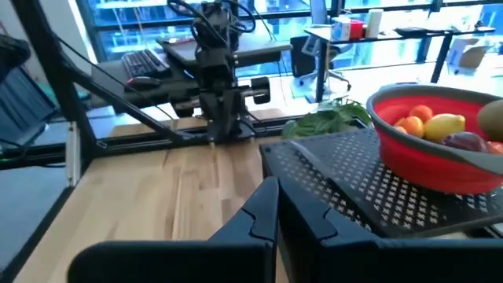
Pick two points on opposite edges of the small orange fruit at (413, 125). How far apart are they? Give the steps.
Actual size ≈ 2.9 cm
Edges: (405, 118), (423, 133)
Apparent size = √((423 − 405)² + (133 − 118)²) = 23 px
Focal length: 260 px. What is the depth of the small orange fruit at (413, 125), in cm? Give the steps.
Distance = focal length × actual size / apparent size = 260 × 2.9 / 23 = 32.8 cm
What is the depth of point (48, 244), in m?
0.430
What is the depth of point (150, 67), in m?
1.018
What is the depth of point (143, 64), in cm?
105.9
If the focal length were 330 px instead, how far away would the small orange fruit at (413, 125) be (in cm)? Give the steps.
Distance = focal length × actual size / apparent size = 330 × 2.9 / 23 = 41.6 cm
